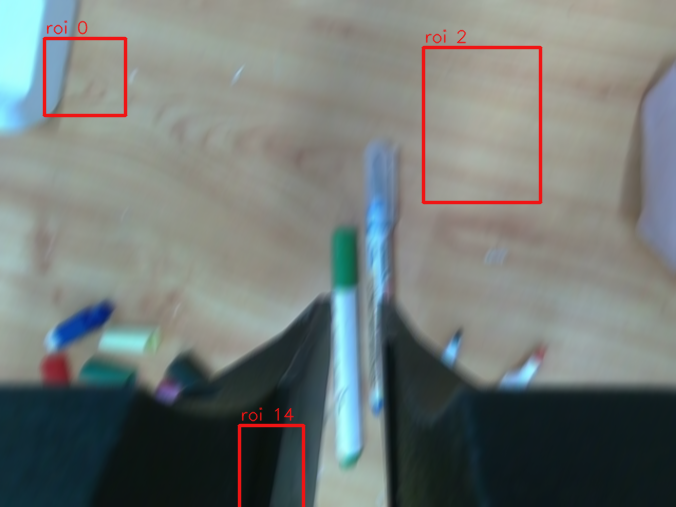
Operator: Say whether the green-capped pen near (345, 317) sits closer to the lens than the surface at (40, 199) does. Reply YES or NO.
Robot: YES.
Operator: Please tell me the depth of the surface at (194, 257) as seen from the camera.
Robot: Close to 26.1 centimeters.
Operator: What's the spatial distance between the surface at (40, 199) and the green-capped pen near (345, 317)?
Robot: Estimated: 20.2 centimeters.
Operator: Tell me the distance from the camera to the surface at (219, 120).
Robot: Around 25.2 centimeters.
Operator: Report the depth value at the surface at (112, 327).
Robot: 27.9 centimeters or so.
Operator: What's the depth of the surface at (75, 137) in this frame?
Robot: Around 27.7 centimeters.
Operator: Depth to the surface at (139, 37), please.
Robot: 26.1 centimeters from the camera.
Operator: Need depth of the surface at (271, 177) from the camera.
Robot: Maybe 24.6 centimeters.
